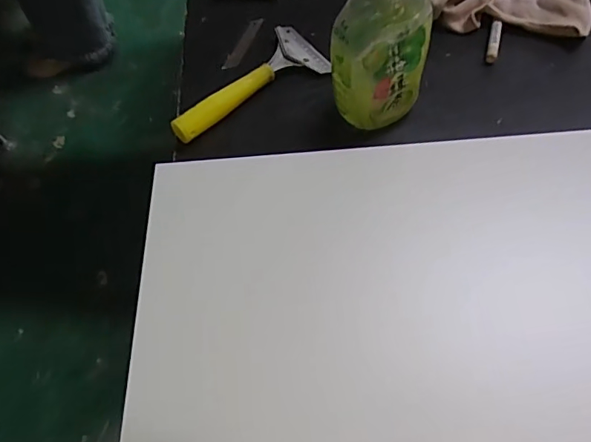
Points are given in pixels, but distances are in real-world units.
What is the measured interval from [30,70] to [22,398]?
3.763 ft

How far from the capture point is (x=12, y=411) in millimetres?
1202

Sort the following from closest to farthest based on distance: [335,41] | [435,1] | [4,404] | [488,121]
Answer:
[335,41] < [488,121] < [435,1] < [4,404]

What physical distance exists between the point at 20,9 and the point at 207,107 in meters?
1.537

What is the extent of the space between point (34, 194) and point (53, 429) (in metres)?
0.718

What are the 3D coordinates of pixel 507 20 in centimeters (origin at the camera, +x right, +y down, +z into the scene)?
(27.2, -25.7, 63.1)

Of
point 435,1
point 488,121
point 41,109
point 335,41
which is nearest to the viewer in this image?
point 335,41

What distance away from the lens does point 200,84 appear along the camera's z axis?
618 mm

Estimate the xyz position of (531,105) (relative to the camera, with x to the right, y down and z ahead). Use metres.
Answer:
(0.276, -0.135, 0.576)

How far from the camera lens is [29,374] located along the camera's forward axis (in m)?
1.252

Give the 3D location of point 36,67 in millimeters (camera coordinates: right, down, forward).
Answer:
(-918, -543, 1741)

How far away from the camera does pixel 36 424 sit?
3.954ft

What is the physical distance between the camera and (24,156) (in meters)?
1.607

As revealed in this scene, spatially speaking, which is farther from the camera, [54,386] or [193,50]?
[54,386]

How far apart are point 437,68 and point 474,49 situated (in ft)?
0.183

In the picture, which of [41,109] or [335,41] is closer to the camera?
[335,41]

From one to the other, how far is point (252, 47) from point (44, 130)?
132.0cm

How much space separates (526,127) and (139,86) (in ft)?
5.055

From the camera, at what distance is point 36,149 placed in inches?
64.49

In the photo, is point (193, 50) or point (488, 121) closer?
point (488, 121)

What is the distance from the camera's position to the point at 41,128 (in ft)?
5.537

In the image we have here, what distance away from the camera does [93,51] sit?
1.799m

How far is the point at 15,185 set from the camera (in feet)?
5.053
